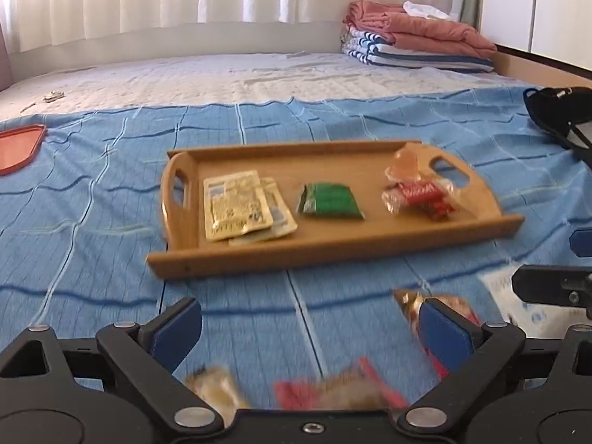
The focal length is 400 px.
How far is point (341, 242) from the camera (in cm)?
33.1
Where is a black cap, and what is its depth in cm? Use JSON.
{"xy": [590, 128], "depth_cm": 70.0}
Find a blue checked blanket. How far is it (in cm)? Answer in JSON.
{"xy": [51, 244], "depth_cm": 32.5}
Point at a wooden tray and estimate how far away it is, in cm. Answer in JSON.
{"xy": [331, 244], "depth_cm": 33.0}
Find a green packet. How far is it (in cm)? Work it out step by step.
Pixel: (328, 202)
Edges: (300, 200), (356, 201)
Apparent size = sqrt((356 - 300)**2 + (201 - 200)**2) = 56 px
Actual size ~ 5.7 cm
Distance = focal length * actual size / apparent size = 400 * 5.7 / 56 = 40.7 cm
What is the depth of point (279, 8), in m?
1.49
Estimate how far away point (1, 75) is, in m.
1.16
